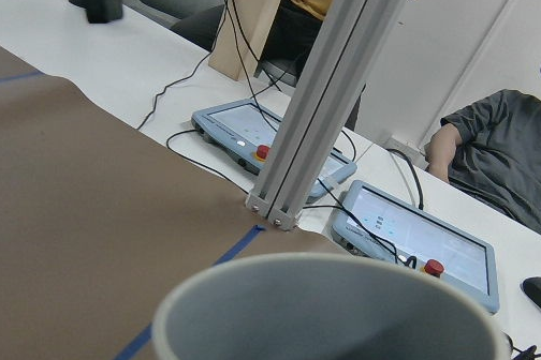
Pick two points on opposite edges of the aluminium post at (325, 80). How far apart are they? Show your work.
Actual span ≈ 6.3 cm
Opposite edges: (304, 70), (358, 97)
Apparent span = √((358 − 304)² + (97 − 70)²) = 60 px
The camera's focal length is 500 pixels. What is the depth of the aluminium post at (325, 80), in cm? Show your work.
Distance = focal length × actual span / apparent span = 500 × 6.3 / 60 = 52.5 cm
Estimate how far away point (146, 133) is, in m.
0.900
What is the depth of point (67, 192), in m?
0.532
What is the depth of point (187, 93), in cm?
109.4
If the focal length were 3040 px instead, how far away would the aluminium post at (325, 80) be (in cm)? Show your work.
Distance = focal length × actual span / apparent span = 3040 × 6.3 / 60 = 319.2 cm
